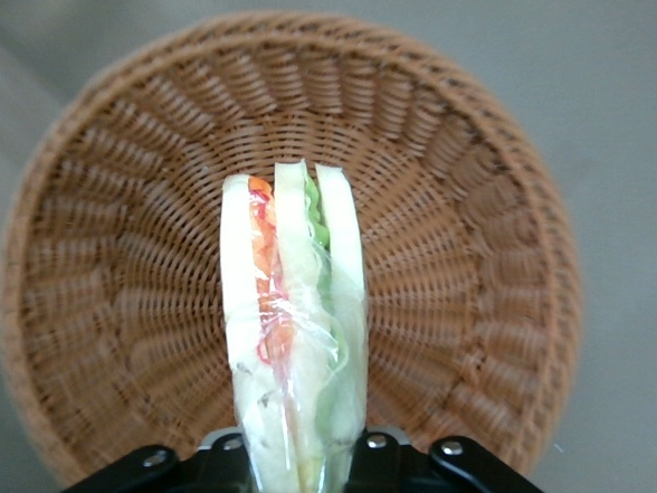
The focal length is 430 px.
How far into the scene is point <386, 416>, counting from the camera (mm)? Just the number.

262

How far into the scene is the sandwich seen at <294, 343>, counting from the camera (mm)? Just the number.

119

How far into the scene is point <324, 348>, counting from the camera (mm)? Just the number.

120

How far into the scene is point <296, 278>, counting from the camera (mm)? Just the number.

130

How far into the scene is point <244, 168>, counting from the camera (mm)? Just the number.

252

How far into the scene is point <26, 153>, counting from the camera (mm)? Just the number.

273

